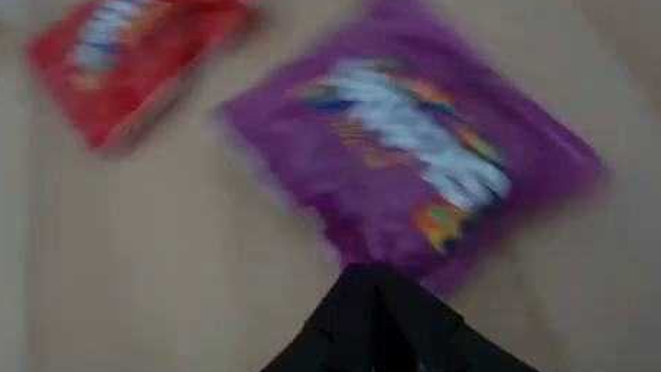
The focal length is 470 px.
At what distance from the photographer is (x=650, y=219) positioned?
0.113 metres

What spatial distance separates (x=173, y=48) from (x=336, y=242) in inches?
3.43

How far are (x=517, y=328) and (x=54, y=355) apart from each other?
12.5 cm

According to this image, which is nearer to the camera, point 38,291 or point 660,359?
point 660,359

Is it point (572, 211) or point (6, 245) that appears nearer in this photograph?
point (572, 211)

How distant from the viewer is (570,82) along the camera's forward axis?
0.432ft

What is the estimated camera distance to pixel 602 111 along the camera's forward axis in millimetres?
126

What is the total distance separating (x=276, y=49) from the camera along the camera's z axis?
0.516ft

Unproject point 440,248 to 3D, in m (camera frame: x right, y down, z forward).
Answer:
(0.026, 0.015, 0.112)

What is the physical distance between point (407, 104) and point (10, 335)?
13.4 centimetres

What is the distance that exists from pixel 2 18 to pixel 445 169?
0.644ft

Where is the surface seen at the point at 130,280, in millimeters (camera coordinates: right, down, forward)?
(-58, 28, 133)

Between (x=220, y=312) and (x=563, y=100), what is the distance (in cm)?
11.0

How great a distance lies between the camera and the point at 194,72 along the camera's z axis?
6.22 inches

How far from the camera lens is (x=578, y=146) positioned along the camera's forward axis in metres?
0.120

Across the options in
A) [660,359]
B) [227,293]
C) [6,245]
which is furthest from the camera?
[6,245]

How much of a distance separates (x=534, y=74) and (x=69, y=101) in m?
0.150

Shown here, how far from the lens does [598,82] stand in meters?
0.130

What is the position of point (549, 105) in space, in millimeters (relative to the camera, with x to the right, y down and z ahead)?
(60, -22, 130)

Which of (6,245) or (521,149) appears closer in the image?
(521,149)

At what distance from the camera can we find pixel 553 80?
13.3cm

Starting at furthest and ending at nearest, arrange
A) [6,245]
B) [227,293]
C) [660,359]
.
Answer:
[6,245] > [227,293] > [660,359]

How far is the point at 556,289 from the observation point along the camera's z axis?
0.111m
